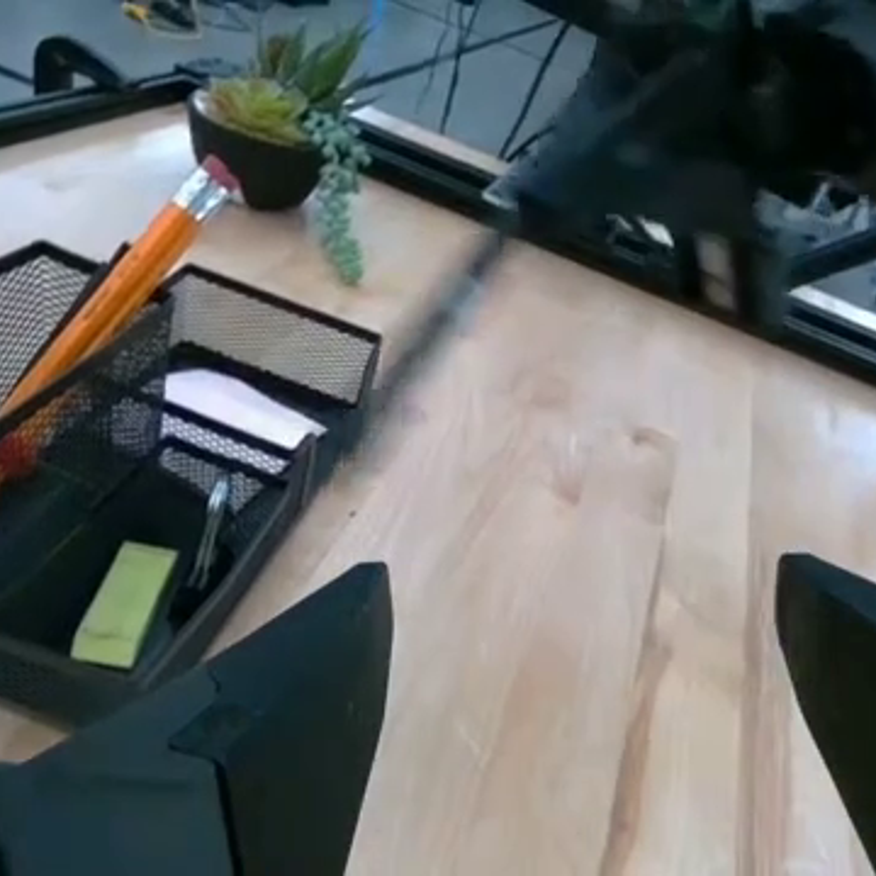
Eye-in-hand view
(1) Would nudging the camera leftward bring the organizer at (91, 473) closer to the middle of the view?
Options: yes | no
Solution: yes
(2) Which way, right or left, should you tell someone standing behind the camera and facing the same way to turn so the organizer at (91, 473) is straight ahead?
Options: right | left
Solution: left
